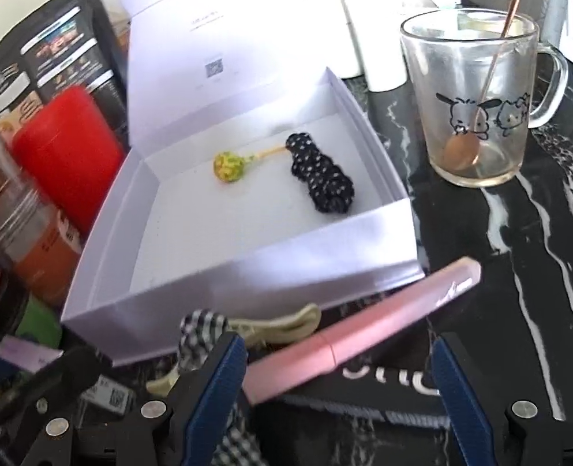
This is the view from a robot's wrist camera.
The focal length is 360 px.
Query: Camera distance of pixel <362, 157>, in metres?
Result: Around 0.273 metres.
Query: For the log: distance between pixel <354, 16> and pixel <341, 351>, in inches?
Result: Straight line: 12.9 inches.
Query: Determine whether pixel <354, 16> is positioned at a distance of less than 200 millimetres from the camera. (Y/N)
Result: N.
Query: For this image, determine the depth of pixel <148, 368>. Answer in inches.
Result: I'd estimate 8.6 inches.
